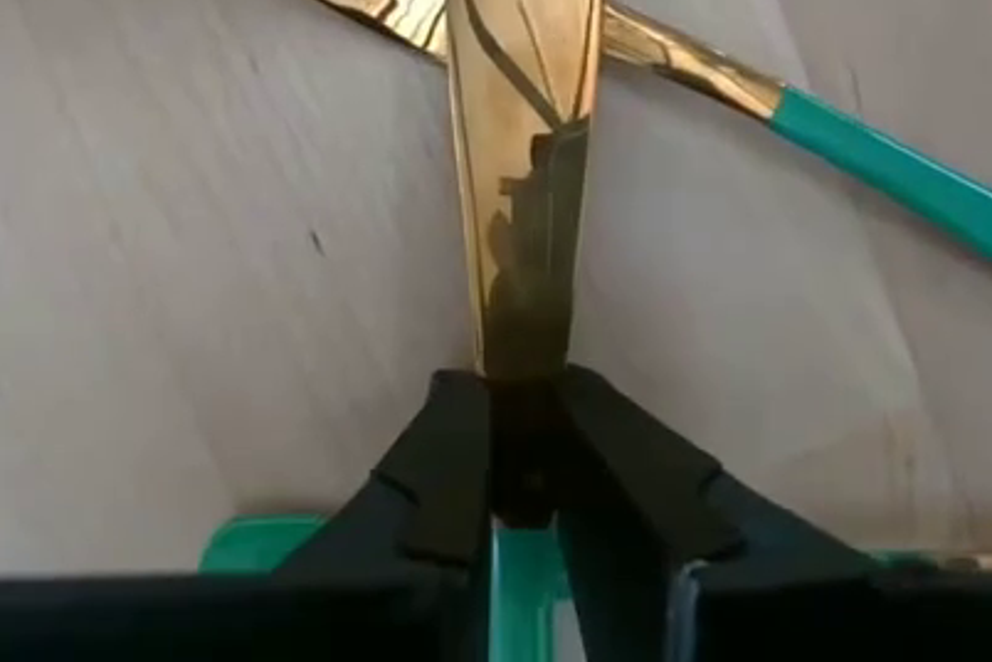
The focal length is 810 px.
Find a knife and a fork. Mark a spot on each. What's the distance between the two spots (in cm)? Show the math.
Knife: at (519, 109), depth: about 8.5 cm
Fork: at (405, 6), depth: about 8.9 cm
Offset across the image: about 1.7 cm
Depth offset = 8.9 - 8.5 = 0.4 cm
Total distance = sqrt(offset across the image^2 + depth offset^2) = sqrt(1.7^2 + 0.4^2) = 1.7 cm
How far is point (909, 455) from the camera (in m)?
0.094
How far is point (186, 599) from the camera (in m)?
0.035
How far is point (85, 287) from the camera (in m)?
0.094
